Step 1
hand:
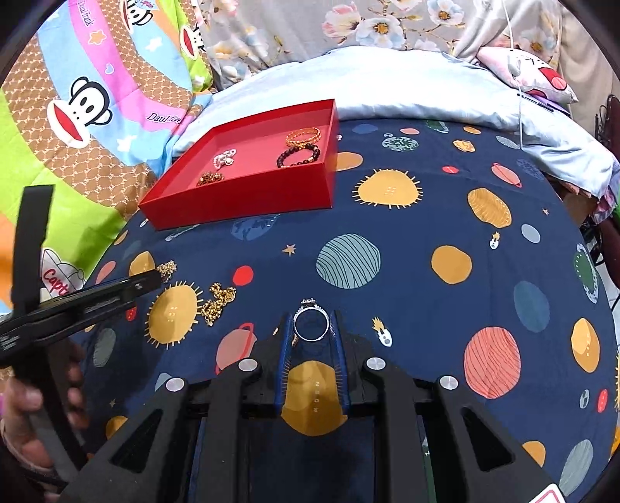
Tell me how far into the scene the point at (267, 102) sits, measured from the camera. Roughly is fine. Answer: 18 in
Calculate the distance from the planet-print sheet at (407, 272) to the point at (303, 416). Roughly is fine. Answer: 5 in
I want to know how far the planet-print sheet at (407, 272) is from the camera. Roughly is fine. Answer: 6 in
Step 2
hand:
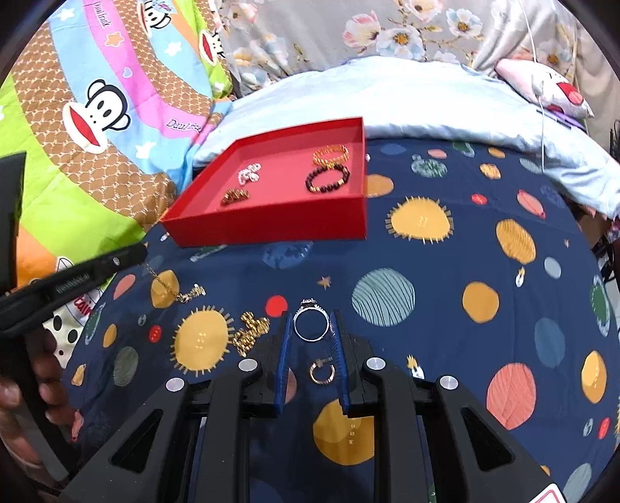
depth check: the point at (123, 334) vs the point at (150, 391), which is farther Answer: the point at (123, 334)
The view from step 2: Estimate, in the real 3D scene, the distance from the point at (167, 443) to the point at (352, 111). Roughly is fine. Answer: 20 in
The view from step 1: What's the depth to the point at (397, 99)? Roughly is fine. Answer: 13 in
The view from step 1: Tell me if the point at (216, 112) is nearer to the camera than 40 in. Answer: yes
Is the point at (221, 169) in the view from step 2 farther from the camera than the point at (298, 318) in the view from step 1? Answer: yes
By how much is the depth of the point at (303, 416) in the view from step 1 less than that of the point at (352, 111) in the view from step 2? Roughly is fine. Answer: 11 in
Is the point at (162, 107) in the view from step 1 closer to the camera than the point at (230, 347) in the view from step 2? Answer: no
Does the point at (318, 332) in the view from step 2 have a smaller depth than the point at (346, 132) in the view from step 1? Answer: yes
